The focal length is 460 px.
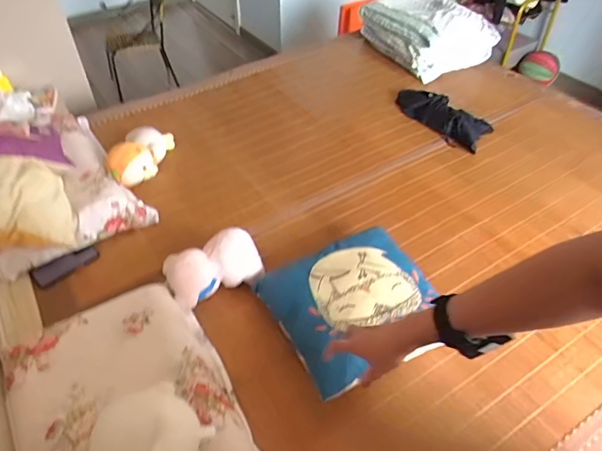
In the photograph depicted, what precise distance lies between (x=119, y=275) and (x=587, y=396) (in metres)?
1.104

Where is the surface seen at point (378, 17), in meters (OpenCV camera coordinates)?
(0.294, -0.793, 1.777)

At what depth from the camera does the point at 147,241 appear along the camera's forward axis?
125.1 cm

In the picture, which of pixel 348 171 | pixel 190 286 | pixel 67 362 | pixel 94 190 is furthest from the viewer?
pixel 348 171

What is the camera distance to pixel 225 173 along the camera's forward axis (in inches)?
55.09

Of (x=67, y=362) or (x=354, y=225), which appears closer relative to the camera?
(x=67, y=362)

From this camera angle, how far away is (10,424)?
0.775m

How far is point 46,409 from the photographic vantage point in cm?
80.2

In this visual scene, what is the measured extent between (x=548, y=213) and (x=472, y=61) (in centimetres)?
69.8

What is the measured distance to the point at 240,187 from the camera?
1.361 m

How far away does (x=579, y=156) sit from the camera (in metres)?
1.393

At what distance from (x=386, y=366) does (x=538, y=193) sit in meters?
0.879

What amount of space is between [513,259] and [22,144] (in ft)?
4.338

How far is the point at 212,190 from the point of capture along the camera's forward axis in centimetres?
135.1

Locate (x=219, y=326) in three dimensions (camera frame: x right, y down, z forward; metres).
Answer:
(-0.190, 0.236, 1.053)

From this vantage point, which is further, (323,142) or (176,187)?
(323,142)

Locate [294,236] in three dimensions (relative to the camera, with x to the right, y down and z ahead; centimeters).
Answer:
(-2.0, 3.1, 129.1)

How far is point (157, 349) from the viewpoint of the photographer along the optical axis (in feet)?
2.996

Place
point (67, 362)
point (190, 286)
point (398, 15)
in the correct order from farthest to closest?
point (398, 15), point (190, 286), point (67, 362)

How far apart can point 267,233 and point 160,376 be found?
0.523 metres

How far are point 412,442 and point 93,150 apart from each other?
4.252 ft

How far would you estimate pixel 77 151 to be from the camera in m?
1.464

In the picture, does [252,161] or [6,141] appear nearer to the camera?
[6,141]
